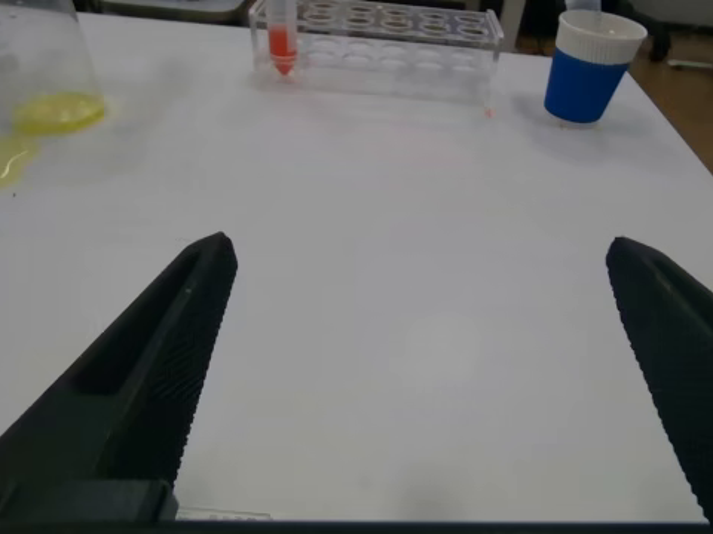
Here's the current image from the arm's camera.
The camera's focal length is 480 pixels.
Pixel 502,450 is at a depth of 23.4 centimetres.
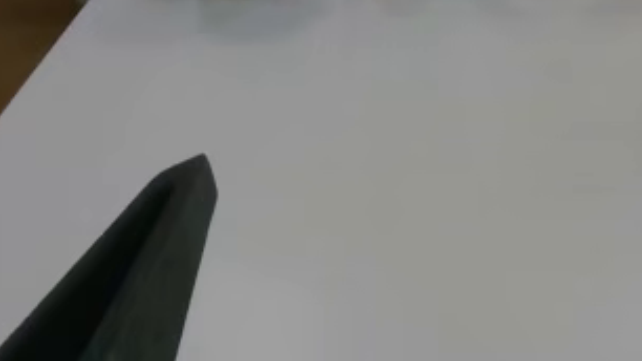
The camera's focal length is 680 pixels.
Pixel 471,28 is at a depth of 44.0 centimetres.
